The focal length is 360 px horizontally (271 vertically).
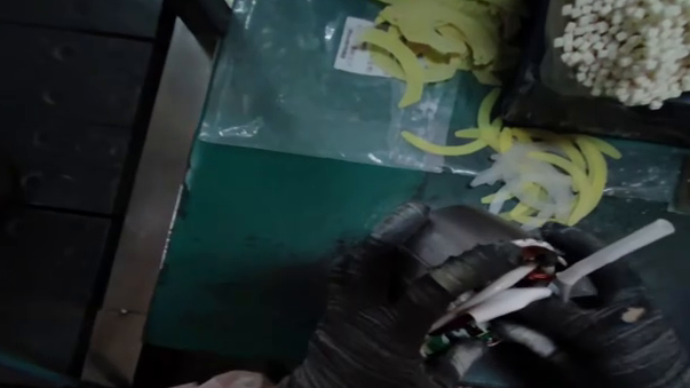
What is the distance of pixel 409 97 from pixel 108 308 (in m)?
0.350

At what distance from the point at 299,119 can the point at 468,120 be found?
0.142m

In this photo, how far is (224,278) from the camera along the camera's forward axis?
1.007 feet

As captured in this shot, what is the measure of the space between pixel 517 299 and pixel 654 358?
7.7 centimetres

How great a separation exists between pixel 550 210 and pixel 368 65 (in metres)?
0.224

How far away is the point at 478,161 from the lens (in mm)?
315

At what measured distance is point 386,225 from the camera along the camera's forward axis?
18.7 centimetres

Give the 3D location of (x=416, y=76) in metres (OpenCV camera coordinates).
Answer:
(0.063, -0.123, 0.349)

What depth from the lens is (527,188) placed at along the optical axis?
0.301 meters

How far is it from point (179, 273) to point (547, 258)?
0.286 metres

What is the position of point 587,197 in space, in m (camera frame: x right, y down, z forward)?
(0.203, 0.001, 0.291)

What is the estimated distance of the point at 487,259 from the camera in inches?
5.83

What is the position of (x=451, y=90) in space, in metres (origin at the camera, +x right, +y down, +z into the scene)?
(0.093, -0.112, 0.348)

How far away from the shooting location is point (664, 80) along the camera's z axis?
0.217m

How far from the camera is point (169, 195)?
34.0 cm

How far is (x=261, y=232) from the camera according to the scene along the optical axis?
317 mm

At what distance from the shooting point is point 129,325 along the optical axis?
302mm
